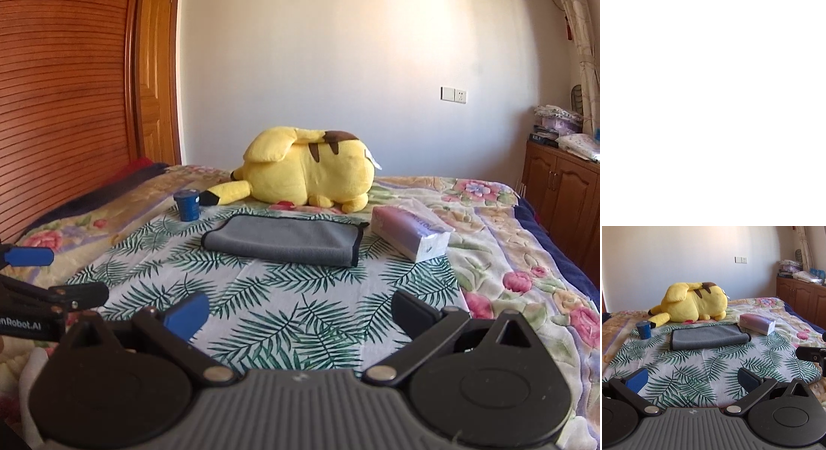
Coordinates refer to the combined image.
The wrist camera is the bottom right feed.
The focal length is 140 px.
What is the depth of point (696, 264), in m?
1.553
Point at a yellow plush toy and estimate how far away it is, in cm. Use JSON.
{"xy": [694, 304], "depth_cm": 74.8}
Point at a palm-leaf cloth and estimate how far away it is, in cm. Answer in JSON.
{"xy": [692, 368], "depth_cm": 38.4}
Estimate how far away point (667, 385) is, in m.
0.324
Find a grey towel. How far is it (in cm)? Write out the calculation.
Pixel: (707, 337)
Opposite edges: (669, 341), (748, 333)
Apparent size = sqrt((748 - 669)^2 + (341 - 333)^2) = 79 px
Physical size ≈ 28.5 cm
Distance = focal length * physical size / apparent size = 140 * 28.5 / 79 = 50.5 cm
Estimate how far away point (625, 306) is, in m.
1.723
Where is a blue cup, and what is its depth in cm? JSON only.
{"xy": [644, 329], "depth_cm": 54.4}
